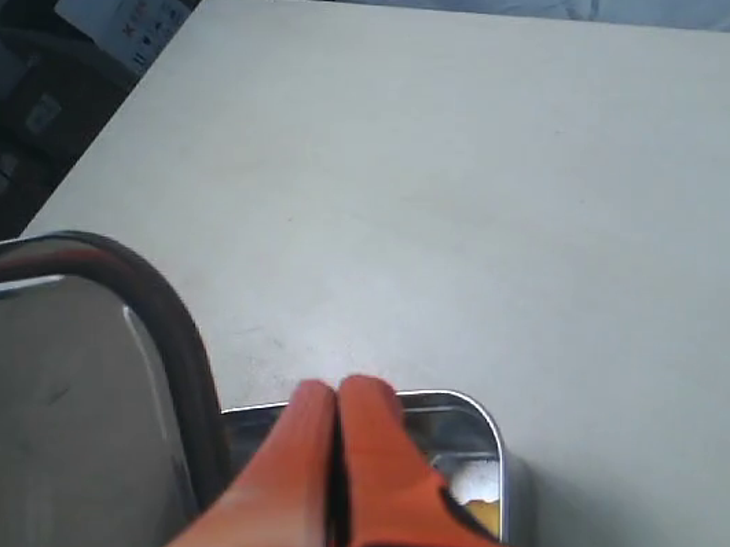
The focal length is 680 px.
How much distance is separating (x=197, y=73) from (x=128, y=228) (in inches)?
9.47

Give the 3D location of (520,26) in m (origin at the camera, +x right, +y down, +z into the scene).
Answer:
(0.123, -0.194, 0.536)

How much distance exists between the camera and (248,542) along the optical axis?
0.227 ft

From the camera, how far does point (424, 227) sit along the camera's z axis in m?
0.488

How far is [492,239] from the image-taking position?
1.463 feet

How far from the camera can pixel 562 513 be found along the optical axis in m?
0.340

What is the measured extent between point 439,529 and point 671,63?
0.434m

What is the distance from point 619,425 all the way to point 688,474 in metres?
0.037

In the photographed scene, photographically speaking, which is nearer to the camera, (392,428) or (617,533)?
(392,428)

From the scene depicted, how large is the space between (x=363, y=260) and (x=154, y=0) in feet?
4.574

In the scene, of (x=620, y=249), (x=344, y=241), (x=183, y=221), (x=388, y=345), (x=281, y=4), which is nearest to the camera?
(x=620, y=249)

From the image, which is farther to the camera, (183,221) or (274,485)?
(183,221)

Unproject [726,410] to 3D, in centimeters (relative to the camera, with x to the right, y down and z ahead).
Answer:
(16.6, 6.3, 31.9)

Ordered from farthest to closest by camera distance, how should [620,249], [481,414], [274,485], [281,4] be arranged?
1. [281,4]
2. [620,249]
3. [481,414]
4. [274,485]

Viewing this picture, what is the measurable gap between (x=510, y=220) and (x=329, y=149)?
0.717 feet

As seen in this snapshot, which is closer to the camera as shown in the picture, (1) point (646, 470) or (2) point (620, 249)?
(1) point (646, 470)

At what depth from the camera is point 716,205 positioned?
1.213 feet

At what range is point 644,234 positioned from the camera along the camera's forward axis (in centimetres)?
38.6

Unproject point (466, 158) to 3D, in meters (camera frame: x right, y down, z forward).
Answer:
(0.075, -0.082, 0.496)

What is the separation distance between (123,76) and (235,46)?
99.6 cm

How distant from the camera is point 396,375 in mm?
439

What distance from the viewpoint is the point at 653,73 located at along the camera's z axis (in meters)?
0.437

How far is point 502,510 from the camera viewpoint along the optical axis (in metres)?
0.291
